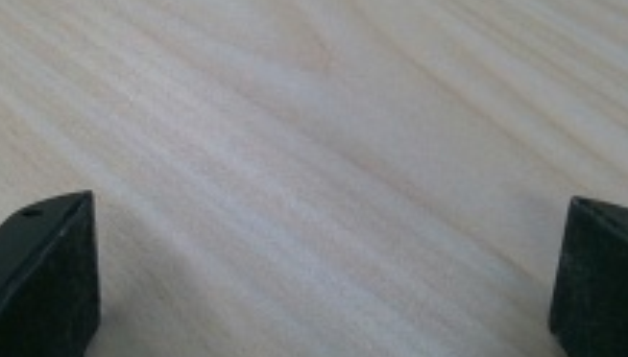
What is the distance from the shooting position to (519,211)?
12.0cm

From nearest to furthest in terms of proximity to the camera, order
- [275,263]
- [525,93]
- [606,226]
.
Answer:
[606,226] < [275,263] < [525,93]

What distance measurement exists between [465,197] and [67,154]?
0.251 ft

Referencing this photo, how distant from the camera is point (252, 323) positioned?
0.10 metres

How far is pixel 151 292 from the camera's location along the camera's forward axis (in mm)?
107

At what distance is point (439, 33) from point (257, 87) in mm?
42

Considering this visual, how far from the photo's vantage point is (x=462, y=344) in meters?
0.11

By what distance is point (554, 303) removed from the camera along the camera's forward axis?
105 mm

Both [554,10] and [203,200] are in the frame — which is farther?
[554,10]

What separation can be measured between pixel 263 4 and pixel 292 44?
0.01 m

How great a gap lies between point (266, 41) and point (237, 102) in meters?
0.02

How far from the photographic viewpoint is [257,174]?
0.12 m

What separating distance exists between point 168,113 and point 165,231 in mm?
26

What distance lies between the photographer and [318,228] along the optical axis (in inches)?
4.51

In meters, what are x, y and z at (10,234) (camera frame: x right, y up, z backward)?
(-0.035, -0.007, -0.070)

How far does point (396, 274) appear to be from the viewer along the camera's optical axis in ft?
0.37

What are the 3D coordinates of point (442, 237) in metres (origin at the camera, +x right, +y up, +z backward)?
(0.023, -0.011, -0.116)

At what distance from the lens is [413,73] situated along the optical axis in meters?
0.13

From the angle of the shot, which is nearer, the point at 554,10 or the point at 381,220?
the point at 381,220

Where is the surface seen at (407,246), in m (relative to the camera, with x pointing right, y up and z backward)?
(0.017, -0.012, -0.115)

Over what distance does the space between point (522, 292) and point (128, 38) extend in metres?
0.09

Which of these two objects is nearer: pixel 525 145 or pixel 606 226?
pixel 606 226

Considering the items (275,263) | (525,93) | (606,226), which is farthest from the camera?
(525,93)
